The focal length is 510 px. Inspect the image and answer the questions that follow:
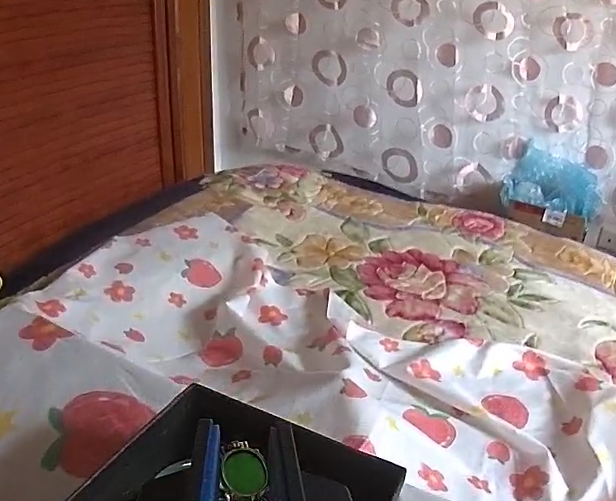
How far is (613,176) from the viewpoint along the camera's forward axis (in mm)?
1678

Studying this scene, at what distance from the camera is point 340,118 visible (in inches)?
82.64

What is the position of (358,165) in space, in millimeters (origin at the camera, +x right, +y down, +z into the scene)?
(216, -364, 2153)

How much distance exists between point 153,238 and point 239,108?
141.0 cm

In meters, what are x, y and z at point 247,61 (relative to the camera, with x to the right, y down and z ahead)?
(-0.251, -0.847, 2.159)

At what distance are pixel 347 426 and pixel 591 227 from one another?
1.59m

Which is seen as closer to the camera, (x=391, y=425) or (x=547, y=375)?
(x=391, y=425)

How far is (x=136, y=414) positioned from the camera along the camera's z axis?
318 millimetres

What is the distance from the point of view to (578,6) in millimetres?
1503

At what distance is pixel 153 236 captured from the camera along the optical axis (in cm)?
102.3

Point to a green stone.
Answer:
(245, 471)

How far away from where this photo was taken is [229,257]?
1037 millimetres

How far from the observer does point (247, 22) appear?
2.08 m

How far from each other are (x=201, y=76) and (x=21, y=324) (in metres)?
2.00

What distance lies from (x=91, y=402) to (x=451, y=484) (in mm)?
435

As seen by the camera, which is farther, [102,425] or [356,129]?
[356,129]

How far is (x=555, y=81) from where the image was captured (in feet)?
5.48

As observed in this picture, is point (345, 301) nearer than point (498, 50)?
Yes

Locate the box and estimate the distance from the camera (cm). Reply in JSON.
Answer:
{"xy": [123, 475], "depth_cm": 22.6}
